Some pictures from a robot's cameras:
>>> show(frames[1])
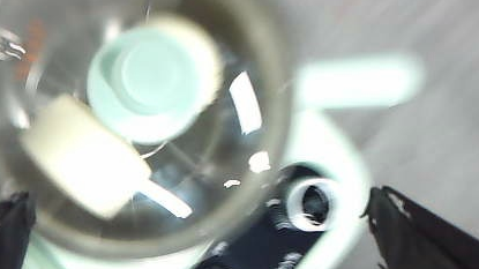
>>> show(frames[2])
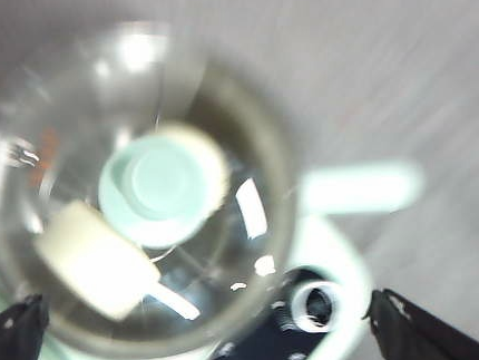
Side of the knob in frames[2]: right.
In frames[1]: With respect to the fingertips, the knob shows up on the right side of the frame.
